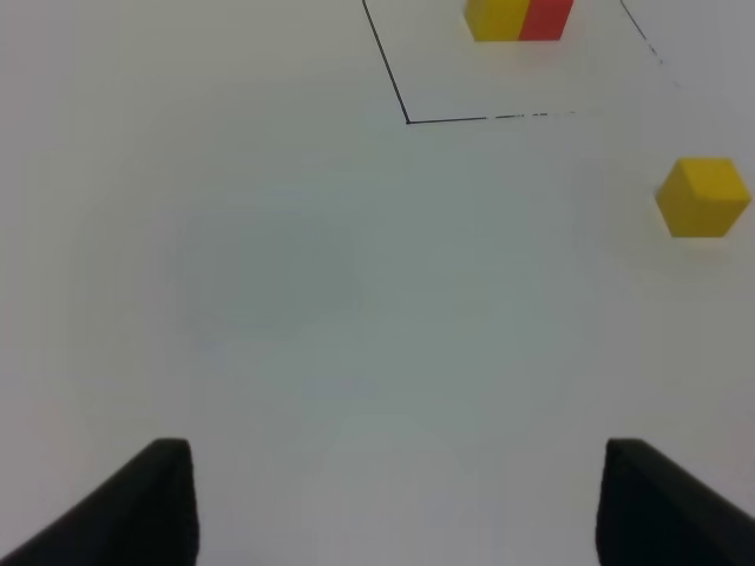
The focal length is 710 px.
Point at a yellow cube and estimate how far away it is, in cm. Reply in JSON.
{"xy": [703, 195], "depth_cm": 44.7}
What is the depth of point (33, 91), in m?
0.486
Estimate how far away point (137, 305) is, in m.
0.388
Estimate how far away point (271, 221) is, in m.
0.438
